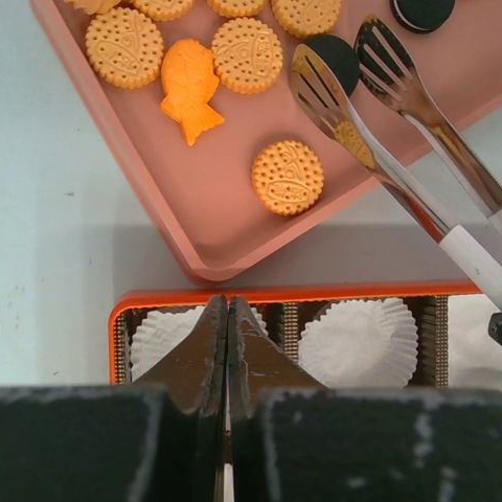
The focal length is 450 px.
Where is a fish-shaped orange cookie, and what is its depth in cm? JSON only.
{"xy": [189, 81], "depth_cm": 27.8}
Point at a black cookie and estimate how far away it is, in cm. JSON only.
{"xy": [331, 47], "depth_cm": 29.9}
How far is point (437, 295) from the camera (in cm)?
27.9
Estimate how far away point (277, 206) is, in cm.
29.1
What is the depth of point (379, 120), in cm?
32.4
